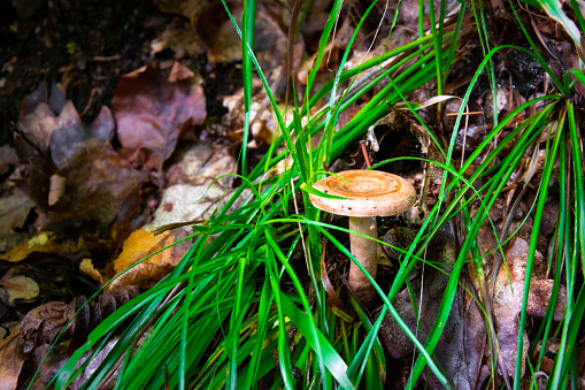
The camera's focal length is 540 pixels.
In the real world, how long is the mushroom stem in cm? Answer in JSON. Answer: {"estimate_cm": 5.0}
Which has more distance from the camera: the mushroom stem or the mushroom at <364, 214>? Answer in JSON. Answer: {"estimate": "mushroom stem"}
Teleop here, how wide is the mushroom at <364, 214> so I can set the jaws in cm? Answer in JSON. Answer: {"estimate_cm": 5.4}
